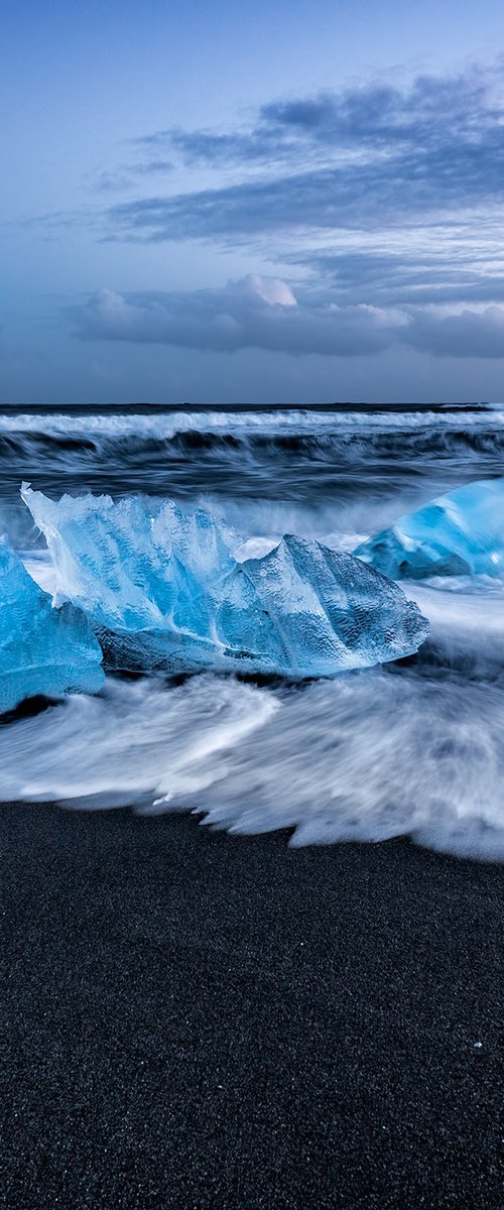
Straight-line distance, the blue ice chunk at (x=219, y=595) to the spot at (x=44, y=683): 0.7 metres.
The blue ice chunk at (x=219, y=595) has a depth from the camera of 3.1 metres.
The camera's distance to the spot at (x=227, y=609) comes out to 3.1 metres.
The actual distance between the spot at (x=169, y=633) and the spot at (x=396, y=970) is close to 1.7 metres.
